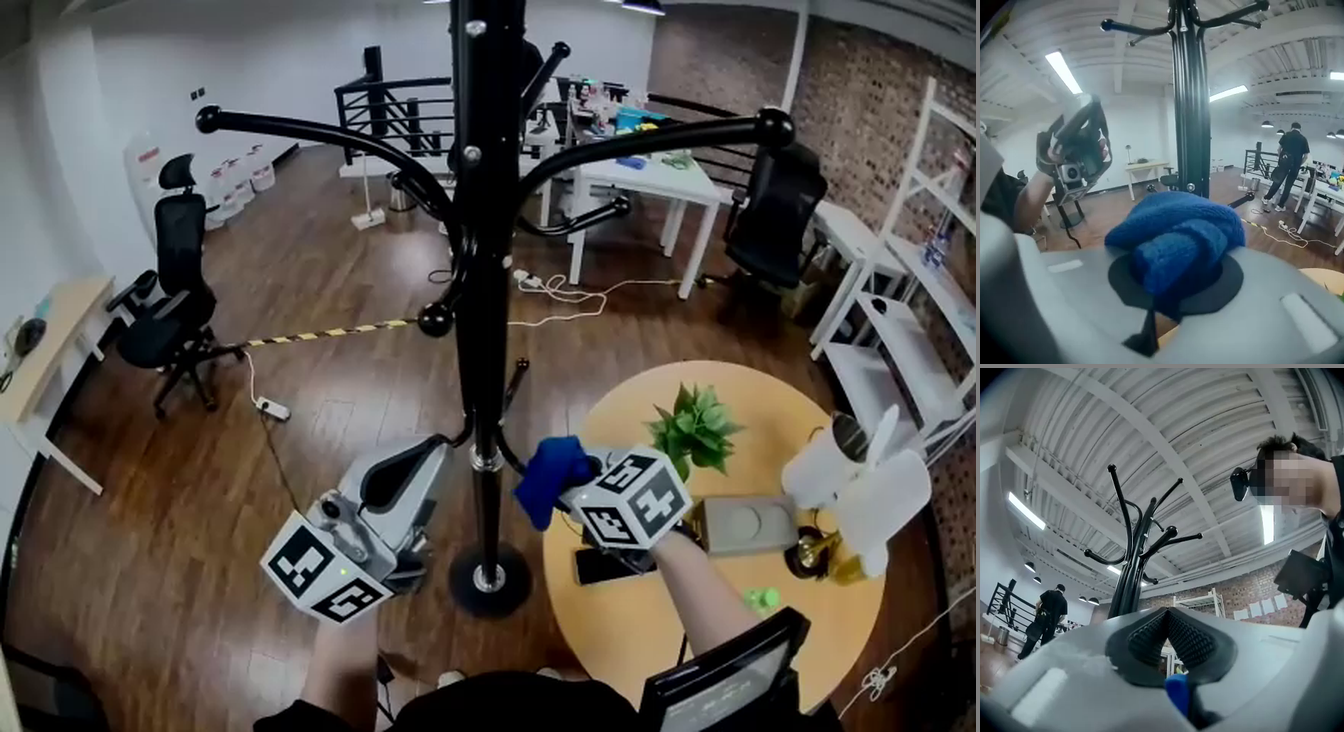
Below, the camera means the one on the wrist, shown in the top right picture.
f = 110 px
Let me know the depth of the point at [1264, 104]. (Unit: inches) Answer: Depth: 102.3 in.
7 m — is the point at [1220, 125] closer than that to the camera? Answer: Yes
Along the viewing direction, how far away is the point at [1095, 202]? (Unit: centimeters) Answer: Around 266.7 cm.
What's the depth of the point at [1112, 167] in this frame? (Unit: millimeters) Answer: 3040 mm from the camera.
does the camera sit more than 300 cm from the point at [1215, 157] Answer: Yes
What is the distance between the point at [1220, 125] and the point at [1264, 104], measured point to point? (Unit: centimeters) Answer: I'd say 229.6 cm.
